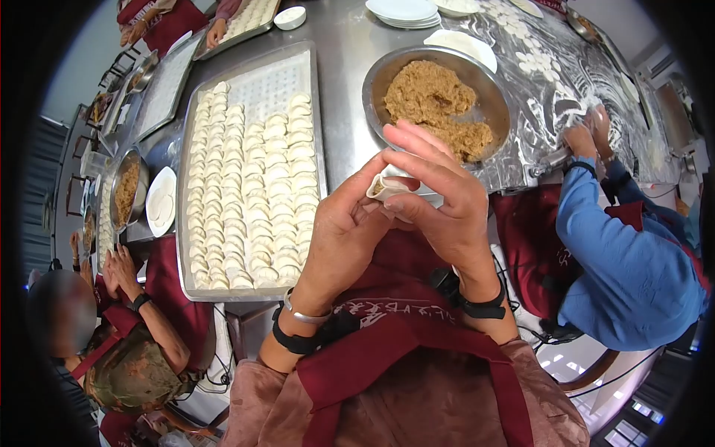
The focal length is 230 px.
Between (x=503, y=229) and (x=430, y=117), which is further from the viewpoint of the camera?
(x=503, y=229)

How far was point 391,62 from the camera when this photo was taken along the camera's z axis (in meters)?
0.36

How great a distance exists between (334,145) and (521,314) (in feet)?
2.16

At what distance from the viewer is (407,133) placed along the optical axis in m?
0.19

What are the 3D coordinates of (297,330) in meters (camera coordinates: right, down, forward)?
(-0.078, 0.114, 0.220)

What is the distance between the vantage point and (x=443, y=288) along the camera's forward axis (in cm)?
29.1

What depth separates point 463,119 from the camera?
425 millimetres

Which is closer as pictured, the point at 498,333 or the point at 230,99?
the point at 498,333

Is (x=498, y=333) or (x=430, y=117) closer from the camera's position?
(x=498, y=333)

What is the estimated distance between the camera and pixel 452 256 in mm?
200

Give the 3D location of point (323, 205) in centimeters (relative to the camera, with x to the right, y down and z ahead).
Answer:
(-3.8, -1.6, 19.0)

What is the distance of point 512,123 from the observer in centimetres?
34.1

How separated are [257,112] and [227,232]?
0.955ft

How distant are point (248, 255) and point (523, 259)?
63.3cm

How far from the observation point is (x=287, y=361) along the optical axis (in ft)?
0.75

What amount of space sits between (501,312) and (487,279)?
6.7cm

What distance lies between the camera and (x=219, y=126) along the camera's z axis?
443 millimetres

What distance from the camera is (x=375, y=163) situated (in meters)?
0.21

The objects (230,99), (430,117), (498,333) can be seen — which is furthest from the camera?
(230,99)

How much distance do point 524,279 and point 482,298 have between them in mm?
353

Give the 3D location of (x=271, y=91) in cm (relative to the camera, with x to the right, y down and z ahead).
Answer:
(-24.1, -32.9, 45.6)

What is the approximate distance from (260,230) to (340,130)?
25.5cm

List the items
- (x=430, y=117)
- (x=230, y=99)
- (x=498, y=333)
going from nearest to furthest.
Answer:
(x=498, y=333)
(x=430, y=117)
(x=230, y=99)
